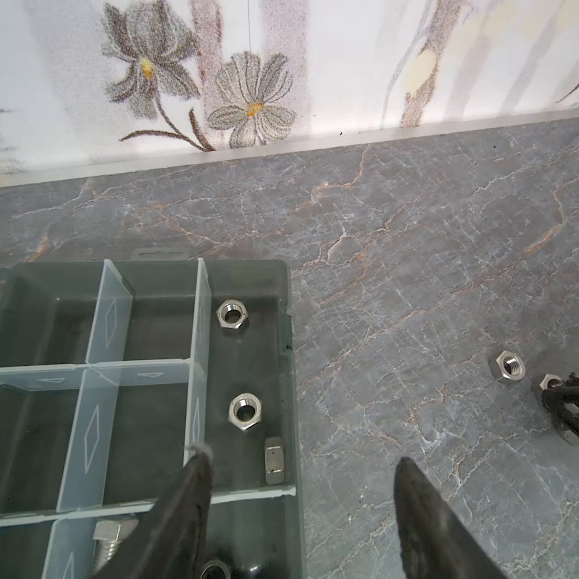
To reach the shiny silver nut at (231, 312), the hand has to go left.
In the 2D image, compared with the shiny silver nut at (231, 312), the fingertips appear lower.
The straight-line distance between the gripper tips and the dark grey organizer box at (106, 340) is 7.1 inches.
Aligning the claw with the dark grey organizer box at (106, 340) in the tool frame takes 5.2 inches left and 1.7 inches down.
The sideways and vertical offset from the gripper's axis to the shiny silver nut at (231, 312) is 2.2 inches left and 2.1 inches down.
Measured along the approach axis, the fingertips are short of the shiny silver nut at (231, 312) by 6.8 inches.
